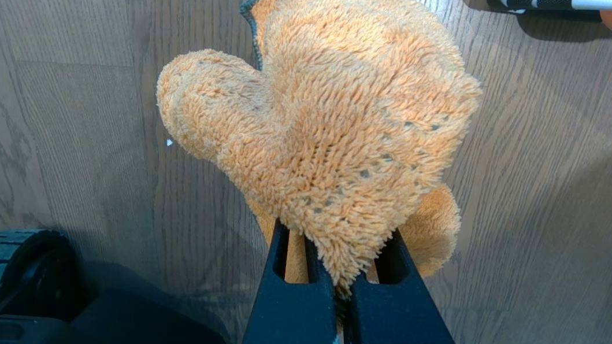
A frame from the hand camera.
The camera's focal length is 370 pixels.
(1) For the log: distance between the point at (183, 39) and the point at (148, 340)? Answer in cm. Format: JSON
Solution: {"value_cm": 32.9}
(2) Distance of the point at (148, 340) from the lens? Answer in cm. Format: JSON
Solution: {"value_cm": 39.7}
(3) How far from the point at (185, 320) is the point at (42, 6)? Answer in cm. Format: JSON
Solution: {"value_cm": 39.7}
(4) Which one is less deep in the scene, the point at (42, 6) or the point at (174, 258)? Format: JSON
Solution: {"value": "point at (42, 6)"}
(5) Would the point at (82, 206) be more than 99 centimeters from the camera in this shot? Format: JSON
Solution: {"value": false}
(6) What's the camera-distance offset of the point at (185, 320) beyond the point at (80, 41)? Answer in cm. Format: JSON
Solution: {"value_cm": 9.4}
(7) what is distance of the point at (183, 39) to the camera
Answer in cm. Format: JSON
Solution: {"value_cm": 38.7}
